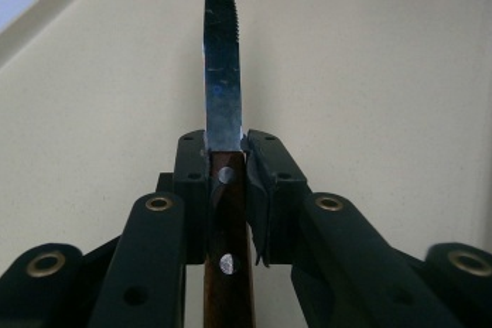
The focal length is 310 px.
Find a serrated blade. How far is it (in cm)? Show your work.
Pixel: (222, 45)
Endpoints: (206, 75), (239, 75)
Size in pixels = 239 - 206 = 33 px
True size ≈ 1.2 cm
Depth = focal length * true size / size in pixels = 310 * 1.2 / 33 = 11.3 cm
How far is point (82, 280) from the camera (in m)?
0.062
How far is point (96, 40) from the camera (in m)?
0.185
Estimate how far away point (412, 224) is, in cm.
11.8
